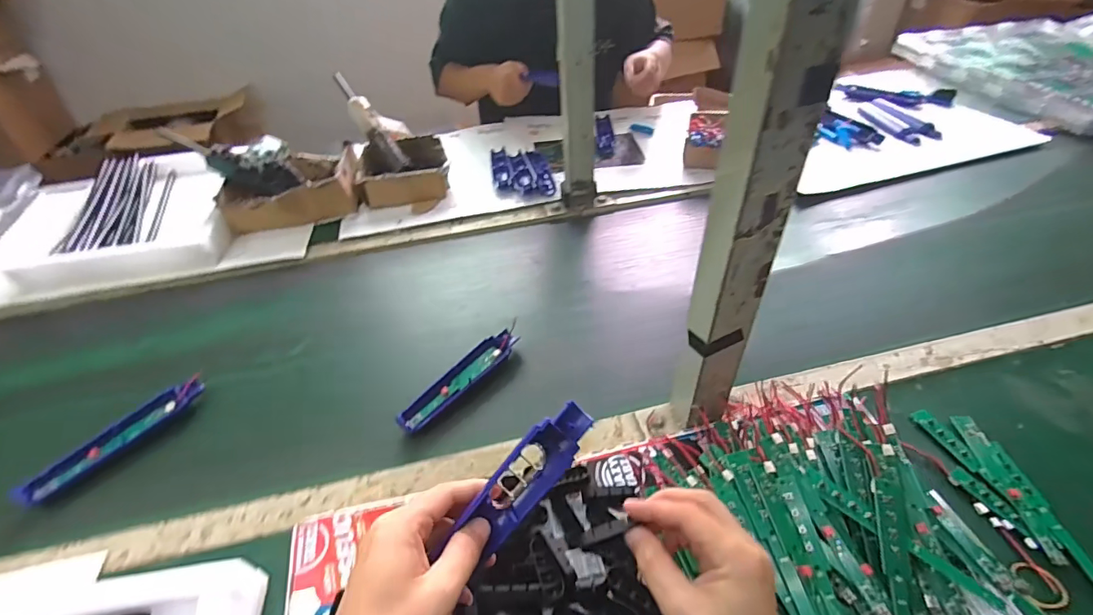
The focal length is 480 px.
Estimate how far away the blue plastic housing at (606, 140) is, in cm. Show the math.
Endpoints: (605, 114), (605, 159)
Physical size ≈ 9.6 cm
Size in the image = 159 − 114 = 45 px
Depth = focal length × physical size ÷ size in the image = 480 × 9.6 ÷ 45 = 102.4 cm
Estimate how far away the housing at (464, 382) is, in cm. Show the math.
Endpoints: (400, 427), (513, 334)
Physical size ≈ 17.2 cm
Size in the image = √((513 − 400)² + (427 − 334)²) = 146 px
Depth = focal length × physical size ÷ size in the image = 480 × 17.2 ÷ 146 = 56.5 cm
